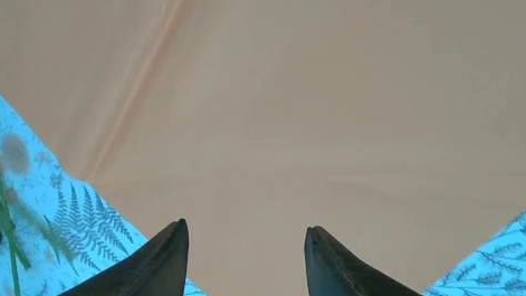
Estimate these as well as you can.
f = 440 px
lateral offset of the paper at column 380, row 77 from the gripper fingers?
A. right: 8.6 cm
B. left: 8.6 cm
A
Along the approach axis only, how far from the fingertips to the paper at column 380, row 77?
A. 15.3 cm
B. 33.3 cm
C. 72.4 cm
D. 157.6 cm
A
